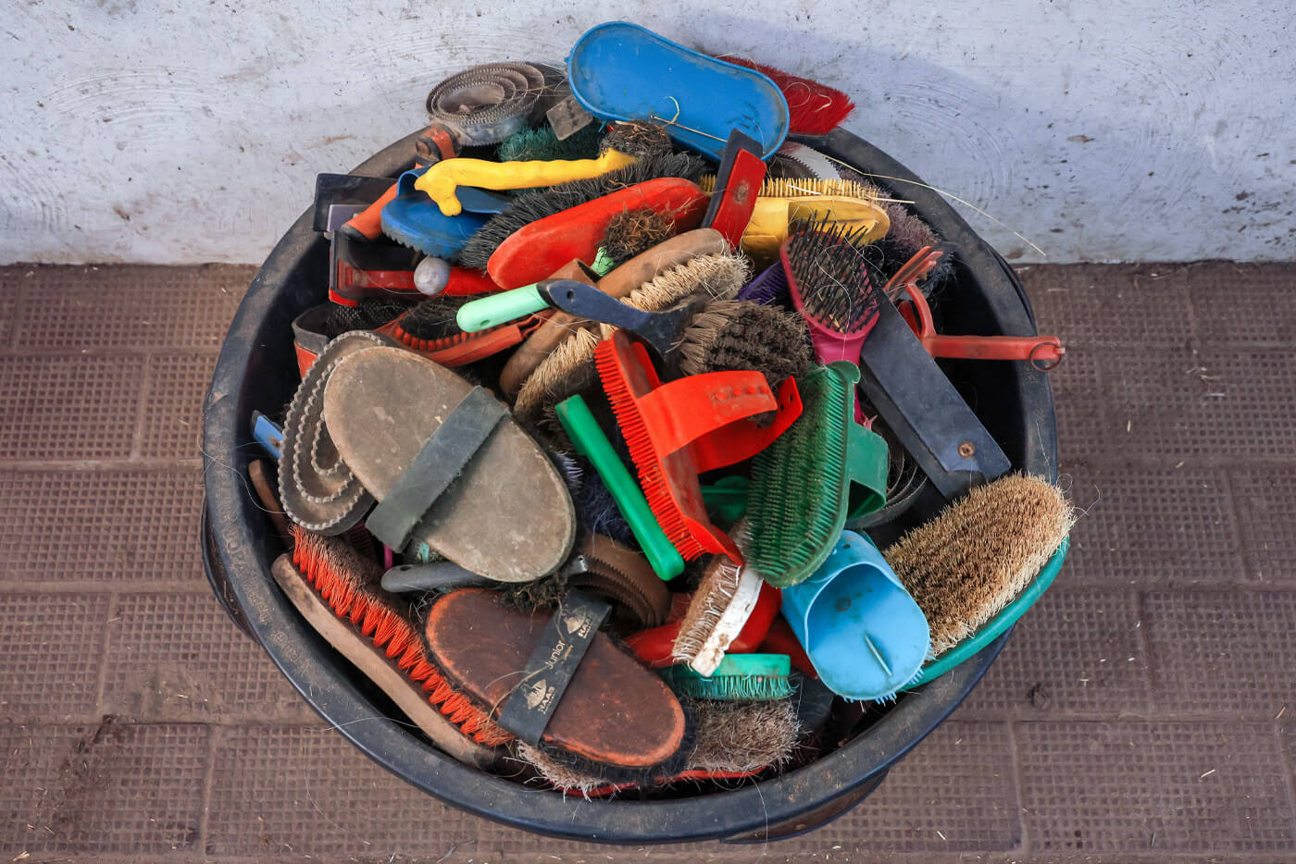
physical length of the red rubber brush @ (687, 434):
17.5 cm.
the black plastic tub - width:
62.2 cm.
